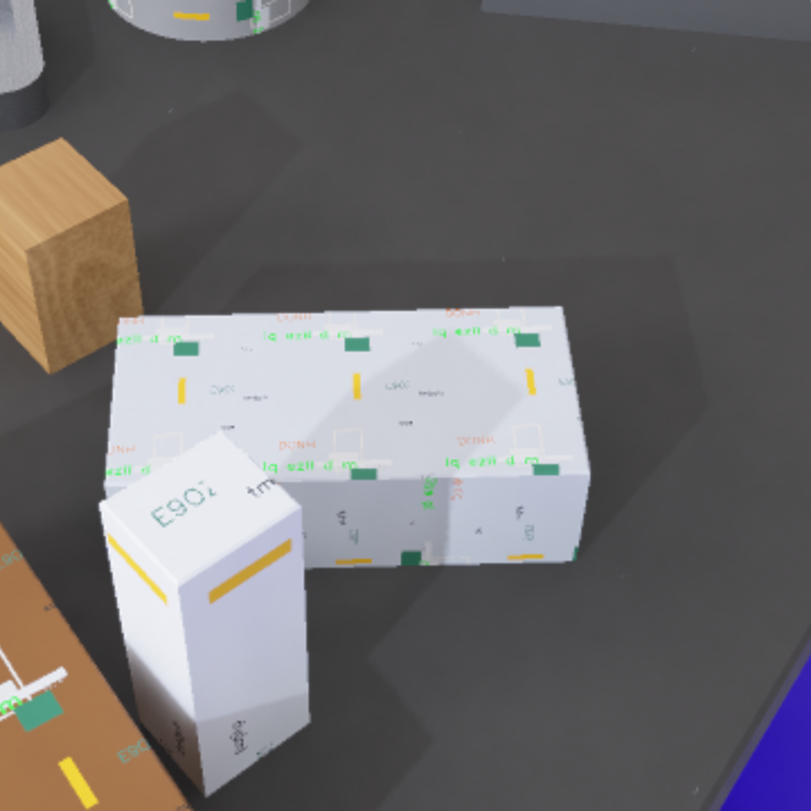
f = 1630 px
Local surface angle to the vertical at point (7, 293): 0 degrees
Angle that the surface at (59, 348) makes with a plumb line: 0 degrees
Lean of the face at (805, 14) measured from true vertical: 0 degrees
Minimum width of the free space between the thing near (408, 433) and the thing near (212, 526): 29 millimeters
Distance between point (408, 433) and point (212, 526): 109 millimeters
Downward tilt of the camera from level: 48 degrees
